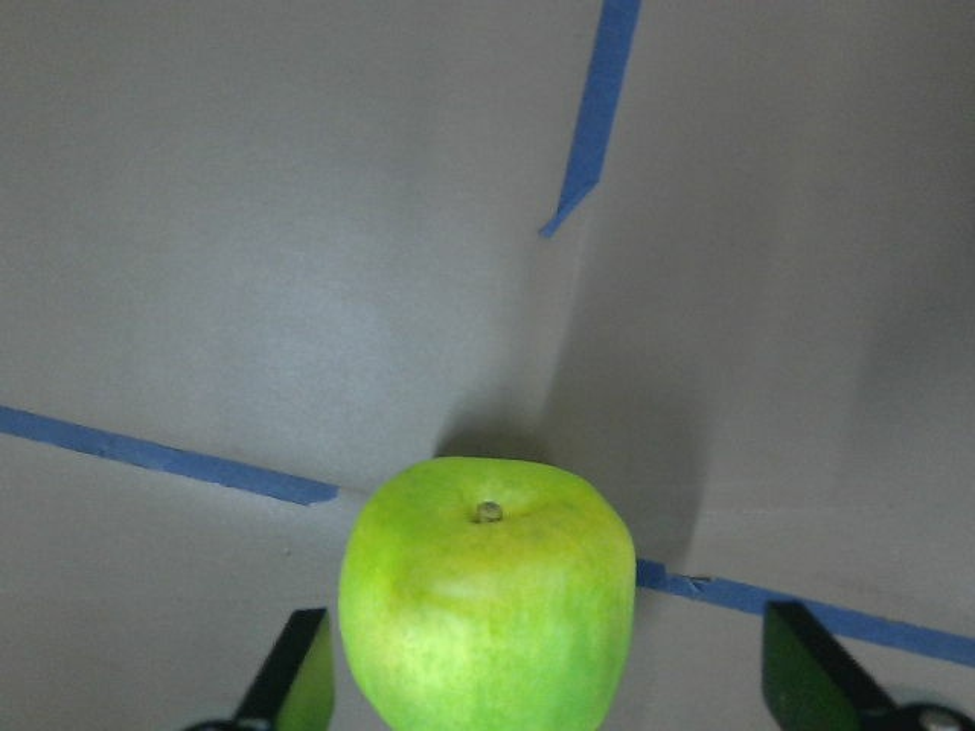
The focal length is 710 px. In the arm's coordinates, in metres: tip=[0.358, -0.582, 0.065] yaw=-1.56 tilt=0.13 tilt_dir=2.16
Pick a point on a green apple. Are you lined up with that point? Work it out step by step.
Green apple: pixel (488, 594)
Spot straight below the gripper: (543, 615)
Gap right in the picture ≈ -0.013 m
Gap up in the picture ≈ 0.005 m
Picture right, in the arm's axes = (cos(yaw), sin(yaw)) = (cos(-1.56), sin(-1.56)) = (0.011, -1.000)
Picture up, in the arm's axes = (-sin(yaw), cos(yaw)) = (1.000, 0.011)
Move = gap right × picture right + gap up × picture up = -0.013 × (0.011, -1.000) + 0.005 × (1.000, 0.011) = (0.005, 0.013) m
Goal = tip + move = (0.358, -0.582) + (0.005, 0.013) = (0.363, -0.569) m
Length of the move = √(0.005² + 0.013²) = 0.014 m
Lined up (within 0.02 m)? 0.014 < 0.02, so yes
